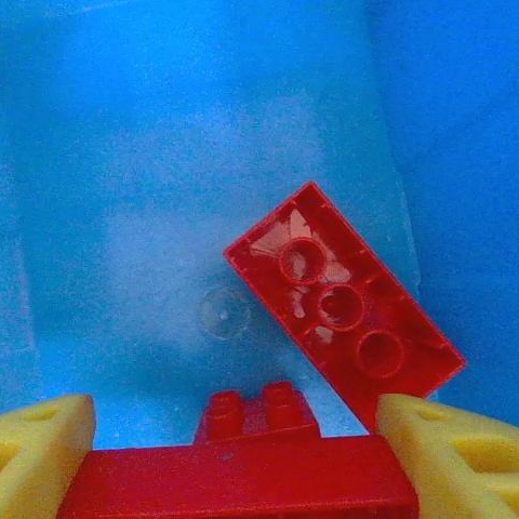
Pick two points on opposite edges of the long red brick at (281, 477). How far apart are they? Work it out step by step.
Real size ~ 5.9 cm
Endpoints: (76, 477), (407, 477)
Size in the image = 407 - 76 = 331 px
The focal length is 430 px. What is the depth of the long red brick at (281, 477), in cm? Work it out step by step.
Depth = focal length * real size / size in the image = 430 * 5.9 / 331 = 7.7 cm
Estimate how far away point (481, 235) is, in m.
0.105
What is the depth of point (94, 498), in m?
0.072
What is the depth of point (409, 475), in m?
0.076
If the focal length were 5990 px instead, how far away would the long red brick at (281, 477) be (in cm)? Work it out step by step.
Depth = focal length * real size / size in the image = 5990 * 5.9 / 331 = 106.8 cm
